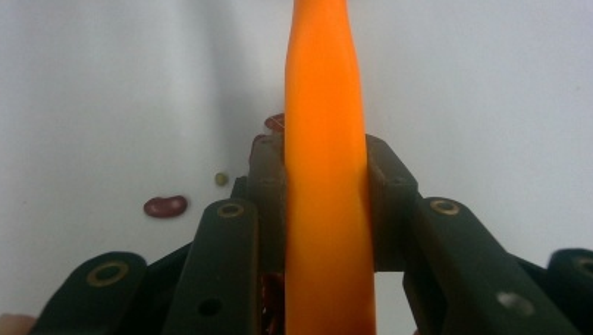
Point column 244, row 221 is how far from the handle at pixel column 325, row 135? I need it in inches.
Around 1.0 inches, point to point.

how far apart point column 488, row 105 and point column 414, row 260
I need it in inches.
About 6.3 inches, straight-line.

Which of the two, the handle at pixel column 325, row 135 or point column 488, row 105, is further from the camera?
Point column 488, row 105 lies farther out.

